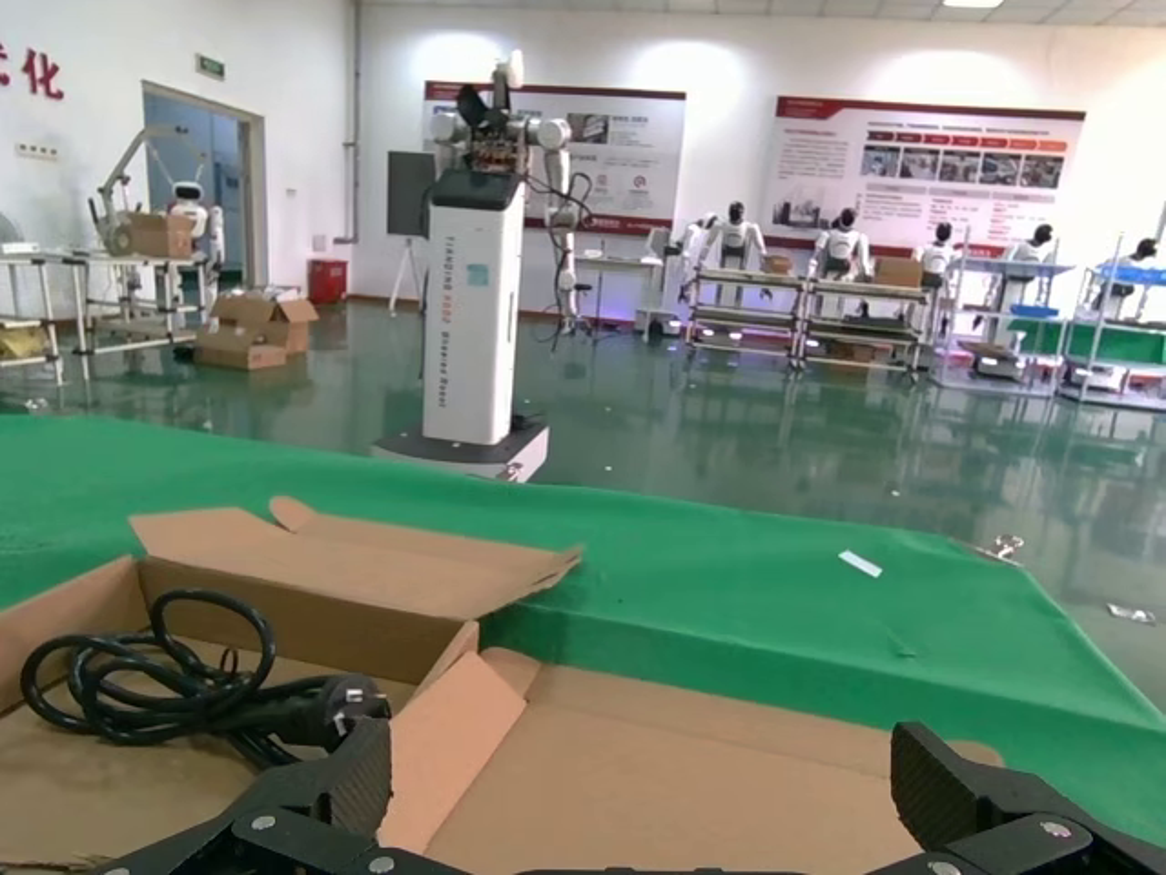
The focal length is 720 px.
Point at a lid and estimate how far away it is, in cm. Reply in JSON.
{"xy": [390, 566], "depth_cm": 58.2}
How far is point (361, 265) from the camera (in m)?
6.96
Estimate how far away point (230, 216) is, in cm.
599.8
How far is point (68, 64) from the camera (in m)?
4.54
